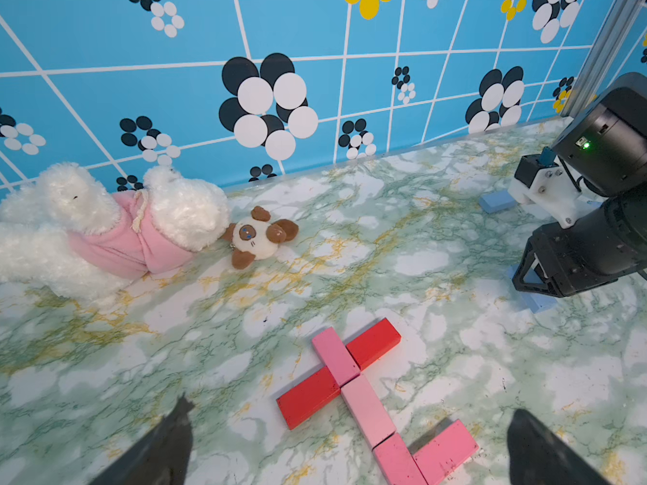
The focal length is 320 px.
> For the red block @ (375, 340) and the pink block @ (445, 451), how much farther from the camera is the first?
~3.0 in
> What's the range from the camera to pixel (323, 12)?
~19.2 in
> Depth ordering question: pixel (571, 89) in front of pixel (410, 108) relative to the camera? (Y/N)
N
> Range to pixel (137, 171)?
~21.7 in
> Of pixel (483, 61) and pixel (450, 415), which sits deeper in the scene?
Pixel (483, 61)
